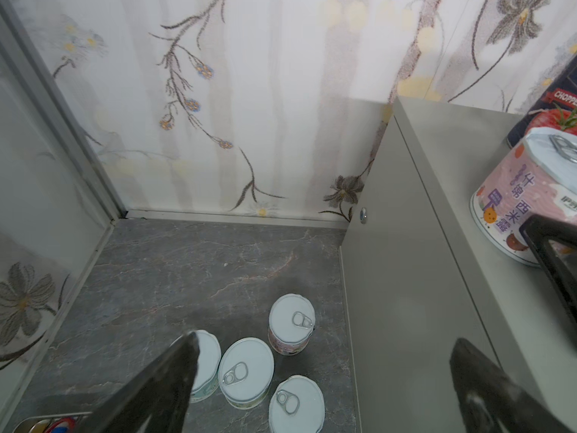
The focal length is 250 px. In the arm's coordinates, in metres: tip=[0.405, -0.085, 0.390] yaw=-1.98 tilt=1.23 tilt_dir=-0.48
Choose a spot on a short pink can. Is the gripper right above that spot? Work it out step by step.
Short pink can: at (556, 179)
Spot straight below the gripper: (271, 432)
Offset right in the image ≈ 0.134 m
Offset up in the image ≈ 0.082 m
Image right, in the arm's axes = (cos(yaw), sin(yaw)) = (cos(-1.98), sin(-1.98)) = (-0.398, -0.917)
Image up, in the arm's axes = (-sin(yaw), cos(yaw)) = (0.917, -0.398)
Move = offset right × image right + offset up × image up = 0.134 × (-0.398, -0.917) + 0.082 × (0.917, -0.398) = (0.022, -0.156) m
Target = tip + move = (0.405, -0.085) + (0.022, -0.156) = (0.427, -0.241) m
Length of the move = √(0.022² + (-0.156)²) = 0.158 m
Lined up (within 0.02 m)? 0.158 ≥ 0.02, so no
